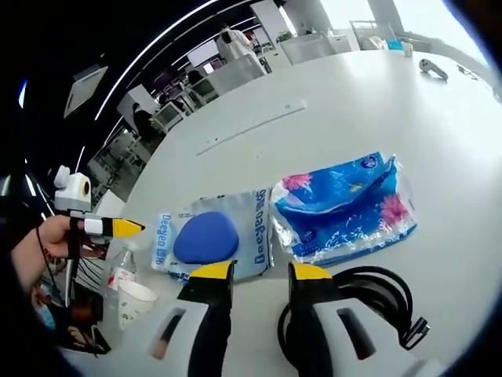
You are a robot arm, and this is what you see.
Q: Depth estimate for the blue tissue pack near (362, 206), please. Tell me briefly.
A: In this image, the depth of the blue tissue pack near (362, 206) is roughly 13.5 centimetres.
